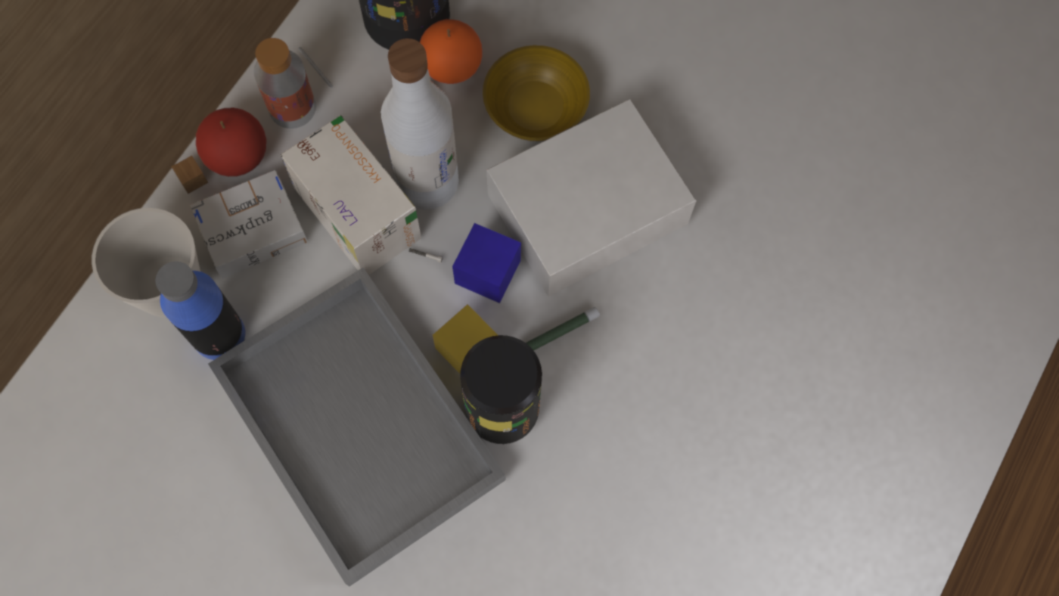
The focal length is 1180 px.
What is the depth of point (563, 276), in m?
1.065
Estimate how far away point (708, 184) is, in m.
1.136
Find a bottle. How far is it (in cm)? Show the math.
Location: (419, 129)
Opposite edges: (384, 131), (451, 116)
Span in pixels = √((451 - 384)² + (131 - 116)²) = 69 px
Physical span ≈ 5.8 cm
Distance from the camera = focal length × physical span / span in pixels = 1180 × 5.8 / 69 = 99.2 cm
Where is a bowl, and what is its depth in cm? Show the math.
Location: (535, 92)
Opposite edges: (489, 114), (582, 68)
Span in pixels = √((582 - 489)² + (114 - 68)²) = 104 px
Physical span ≈ 10.1 cm
Distance from the camera = focal length × physical span / span in pixels = 1180 × 10.1 / 104 = 114.6 cm
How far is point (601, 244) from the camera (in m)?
1.053
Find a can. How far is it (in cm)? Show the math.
Location: (501, 388)
Opposite edges: (462, 389), (540, 389)
Span in pixels = 540 - 462 = 78 px
Physical span ≈ 6.2 cm
Distance from the camera = focal length × physical span / span in pixels = 1180 × 6.2 / 78 = 93.8 cm
